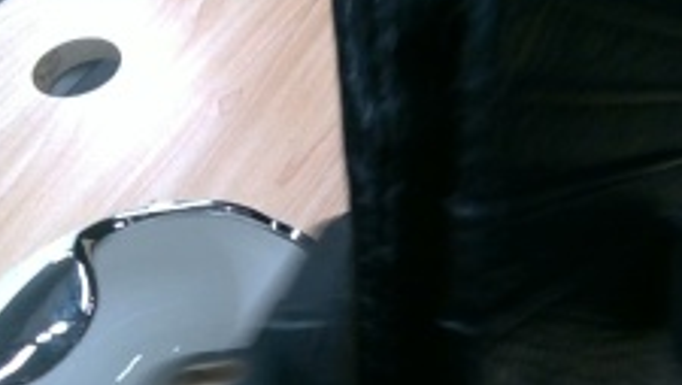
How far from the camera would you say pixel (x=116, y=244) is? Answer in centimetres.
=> 20.8 centimetres, roughly.
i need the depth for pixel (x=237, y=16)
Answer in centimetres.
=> It's roughly 43.0 centimetres from the lens.
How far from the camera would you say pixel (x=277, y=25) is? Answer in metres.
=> Looks like 0.421 metres.
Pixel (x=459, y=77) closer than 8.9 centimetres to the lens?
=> Yes
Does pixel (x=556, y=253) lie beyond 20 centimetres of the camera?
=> No
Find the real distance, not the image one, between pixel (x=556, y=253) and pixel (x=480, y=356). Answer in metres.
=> Best guess: 0.017 metres.
